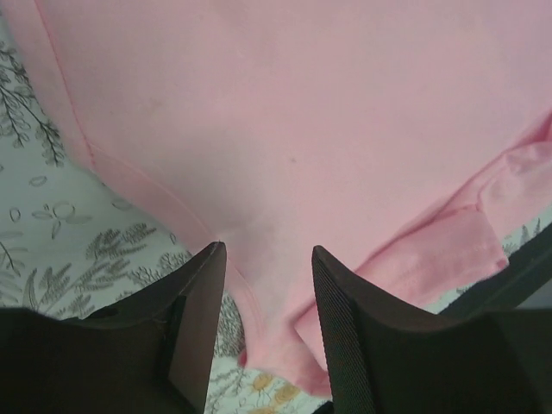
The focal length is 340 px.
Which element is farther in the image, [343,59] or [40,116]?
[343,59]

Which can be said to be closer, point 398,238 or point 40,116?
point 40,116

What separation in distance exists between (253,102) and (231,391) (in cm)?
21.6

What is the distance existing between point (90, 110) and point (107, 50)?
2.3 centimetres

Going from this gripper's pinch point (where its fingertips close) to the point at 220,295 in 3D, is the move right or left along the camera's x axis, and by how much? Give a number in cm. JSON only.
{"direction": "left", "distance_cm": 1.9}

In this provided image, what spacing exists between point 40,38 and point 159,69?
3.9 cm

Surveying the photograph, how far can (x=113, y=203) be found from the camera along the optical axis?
0.153 metres

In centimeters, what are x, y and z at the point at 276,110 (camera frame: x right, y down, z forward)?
(0.3, -4.8, 16.3)

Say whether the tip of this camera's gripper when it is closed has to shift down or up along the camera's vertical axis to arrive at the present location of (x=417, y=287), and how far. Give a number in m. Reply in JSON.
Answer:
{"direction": "down", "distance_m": 0.038}

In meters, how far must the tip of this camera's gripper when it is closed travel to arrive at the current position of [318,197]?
0.065

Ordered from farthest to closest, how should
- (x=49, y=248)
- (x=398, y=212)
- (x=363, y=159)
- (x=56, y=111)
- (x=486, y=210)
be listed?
(x=486, y=210), (x=398, y=212), (x=363, y=159), (x=49, y=248), (x=56, y=111)

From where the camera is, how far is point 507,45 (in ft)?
0.676

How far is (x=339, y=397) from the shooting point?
91 mm

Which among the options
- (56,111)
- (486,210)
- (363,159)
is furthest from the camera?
(486,210)

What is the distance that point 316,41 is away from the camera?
0.155 meters

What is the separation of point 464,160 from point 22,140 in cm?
26.2

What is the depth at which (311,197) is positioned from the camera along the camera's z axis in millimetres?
199

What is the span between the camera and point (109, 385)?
53mm

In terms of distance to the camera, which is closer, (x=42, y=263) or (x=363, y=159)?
(x=42, y=263)

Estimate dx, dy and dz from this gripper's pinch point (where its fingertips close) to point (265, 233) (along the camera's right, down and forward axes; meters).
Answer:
(-0.001, -0.005, 0.046)

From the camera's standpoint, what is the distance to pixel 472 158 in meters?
0.245

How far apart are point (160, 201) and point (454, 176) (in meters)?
0.207

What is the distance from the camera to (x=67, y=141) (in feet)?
0.434

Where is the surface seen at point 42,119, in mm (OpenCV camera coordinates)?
(-86, -34, 127)

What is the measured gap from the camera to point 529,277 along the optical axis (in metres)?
0.396

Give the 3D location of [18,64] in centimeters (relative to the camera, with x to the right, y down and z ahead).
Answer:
(-8.8, -5.1, 11.7)

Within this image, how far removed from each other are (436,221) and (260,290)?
0.145m
